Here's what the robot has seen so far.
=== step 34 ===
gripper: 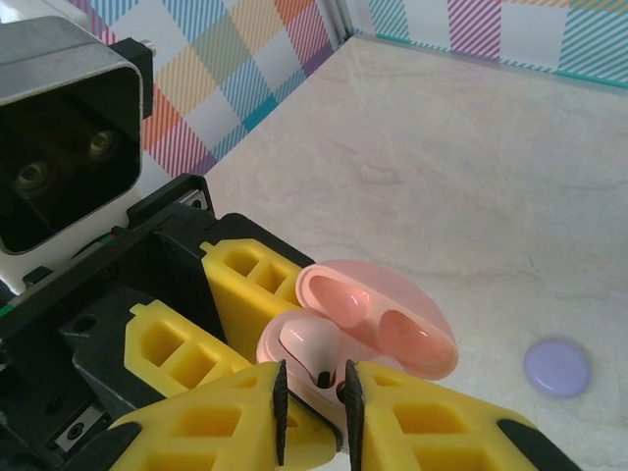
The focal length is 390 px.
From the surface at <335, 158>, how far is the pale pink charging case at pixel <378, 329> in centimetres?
51.1
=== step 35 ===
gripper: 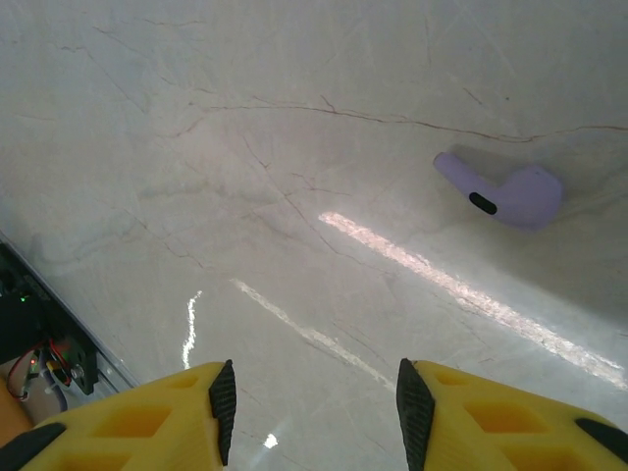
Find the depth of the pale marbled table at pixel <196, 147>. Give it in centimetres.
17.8
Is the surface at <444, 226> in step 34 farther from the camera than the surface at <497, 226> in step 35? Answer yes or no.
yes
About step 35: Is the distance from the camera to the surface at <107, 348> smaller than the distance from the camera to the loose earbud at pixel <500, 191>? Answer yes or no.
no
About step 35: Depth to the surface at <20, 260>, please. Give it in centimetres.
39.9
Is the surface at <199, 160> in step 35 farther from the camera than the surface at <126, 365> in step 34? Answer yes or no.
yes
